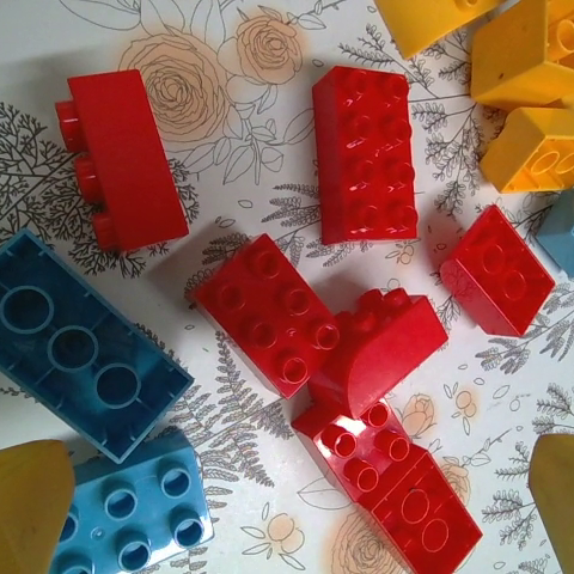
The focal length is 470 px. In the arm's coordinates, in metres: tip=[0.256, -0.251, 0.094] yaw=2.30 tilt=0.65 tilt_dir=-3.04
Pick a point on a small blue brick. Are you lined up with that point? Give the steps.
Small blue brick: pixel (135, 511)
Where the gripper would land, going straight down: (211, 397)
Offset right in the picture ≈ -0.027 m
Offset up in the picture ≈ -0.029 m
Picture right, in the arm's axes = (cos(yaw), sin(yaw)) = (cos(2.30), sin(2.30)) = (-0.666, 0.746)
Picture up, in the arm's axes = (-sin(yaw), cos(yaw)) = (-0.746, -0.666)
Move = offset right × picture right + offset up × picture up = -0.027 × (-0.666, 0.746) + (-0.029) × (-0.746, -0.666) = (0.040, -0.001) m
Target = tip + move = (0.256, -0.251) + (0.040, -0.001) = (0.296, -0.252) m
Distance to move = √(0.040² + (-0.001)²) = 0.040 m
Lined up (within 0.02 m)? 0.040 ≥ 0.02, so no
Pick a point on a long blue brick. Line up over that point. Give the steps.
Long blue brick: pixel (56, 342)
Where the gripper would land, going straight down: (211, 397)
Offset right in the picture ≈ -0.049 m
Offset up in the picture ≈ 0.022 m
Picture right, in the arm's axes = (cos(yaw), sin(yaw)) = (cos(2.30), sin(2.30)) = (-0.666, 0.746)
Picture up, in the arm's axes = (-sin(yaw), cos(yaw)) = (-0.746, -0.666)
Move = offset right × picture right + offset up × picture up = -0.049 × (-0.666, 0.746) + 0.022 × (-0.746, -0.666) = (0.016, -0.051) m
Target = tip + move = (0.256, -0.251) + (0.016, -0.051) = (0.272, -0.302) m
Distance to move = √(0.016² + (-0.051)²) = 0.053 m
Lined up before moving (within 0.02 m)? 0.053 ≥ 0.02, so no
